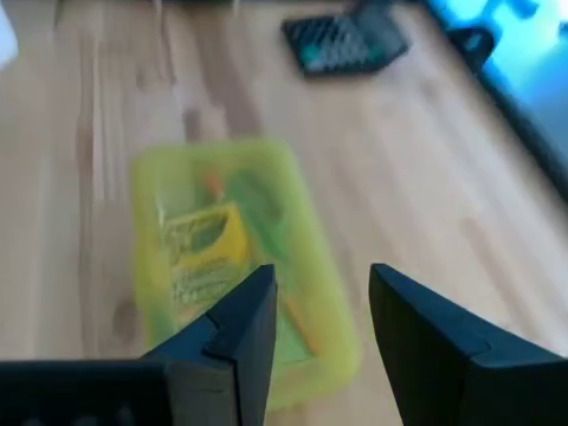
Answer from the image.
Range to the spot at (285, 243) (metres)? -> 0.342 m
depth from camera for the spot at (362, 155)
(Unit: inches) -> 16.5 in
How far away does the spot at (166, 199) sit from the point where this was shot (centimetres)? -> 34.5 cm
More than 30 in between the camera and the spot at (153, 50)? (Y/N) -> N
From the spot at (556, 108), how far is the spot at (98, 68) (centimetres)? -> 244.5 cm
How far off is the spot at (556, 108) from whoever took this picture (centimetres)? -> 209.7 cm
